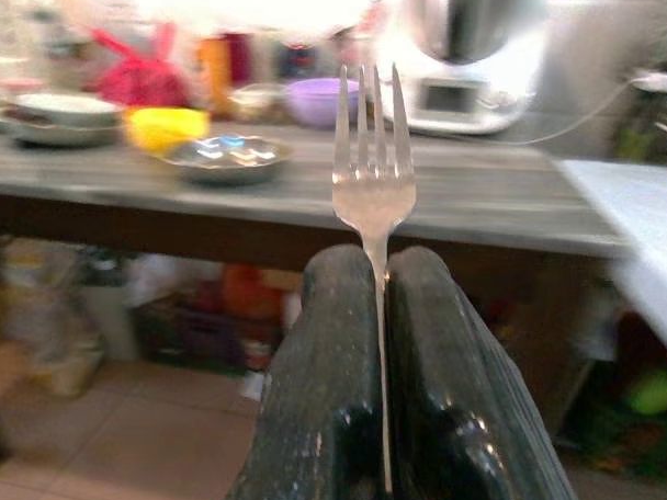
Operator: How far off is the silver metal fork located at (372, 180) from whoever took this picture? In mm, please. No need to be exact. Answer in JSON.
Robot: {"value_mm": 128}
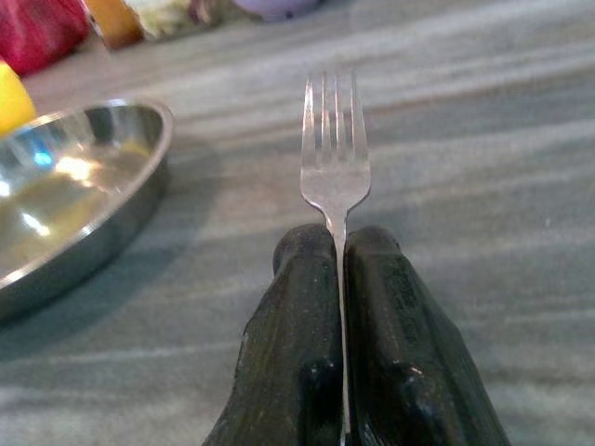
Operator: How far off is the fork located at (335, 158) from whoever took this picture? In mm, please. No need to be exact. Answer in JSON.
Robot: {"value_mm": 136}
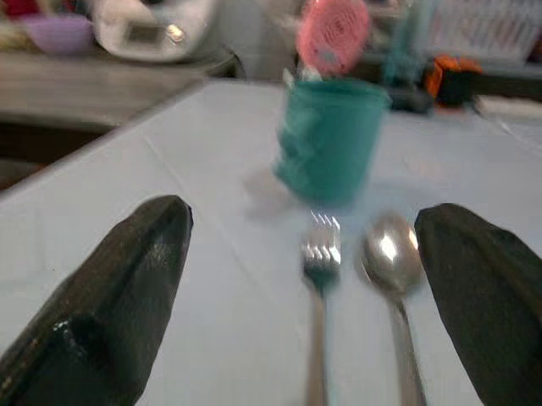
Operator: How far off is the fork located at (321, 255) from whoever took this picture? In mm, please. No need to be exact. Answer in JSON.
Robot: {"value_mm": 218}
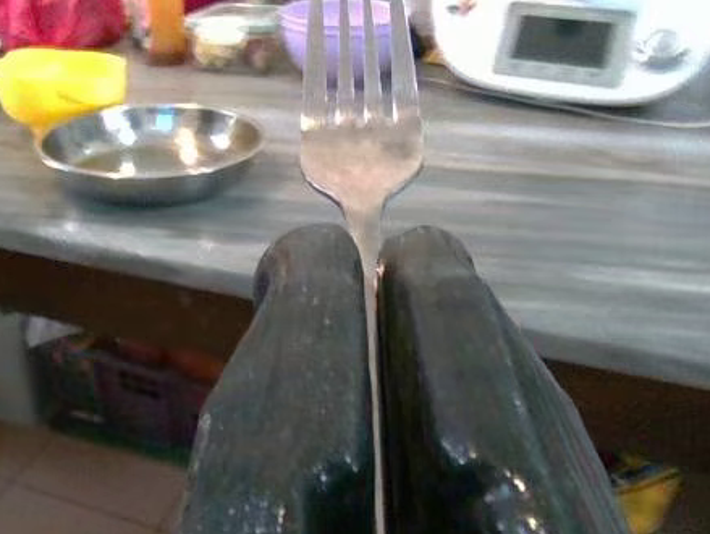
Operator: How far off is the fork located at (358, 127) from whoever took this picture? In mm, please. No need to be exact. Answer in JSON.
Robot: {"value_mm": 127}
